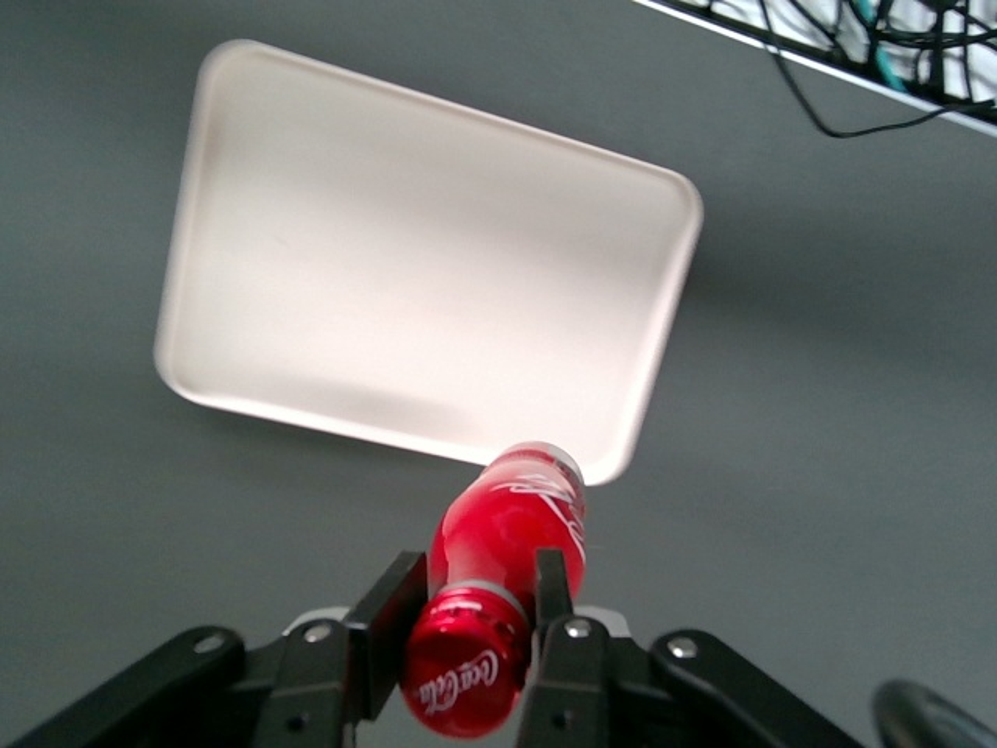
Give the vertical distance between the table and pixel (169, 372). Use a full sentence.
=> Measured up from the table, pixel (169, 372) is at 0.000 meters.
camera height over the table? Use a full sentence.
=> The lens's height over the table is 0.482 meters.
